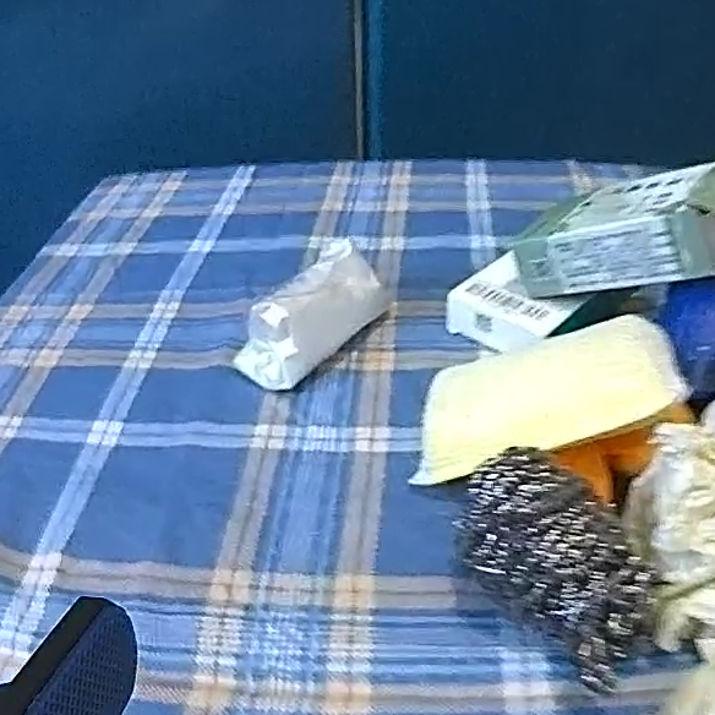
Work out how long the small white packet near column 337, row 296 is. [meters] about 0.070m
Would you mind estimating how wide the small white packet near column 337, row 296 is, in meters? about 0.034m
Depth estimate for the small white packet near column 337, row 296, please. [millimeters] about 302mm
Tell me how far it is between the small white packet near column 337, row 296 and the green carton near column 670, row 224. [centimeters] about 13.4cm
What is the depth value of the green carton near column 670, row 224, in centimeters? about 25.8cm
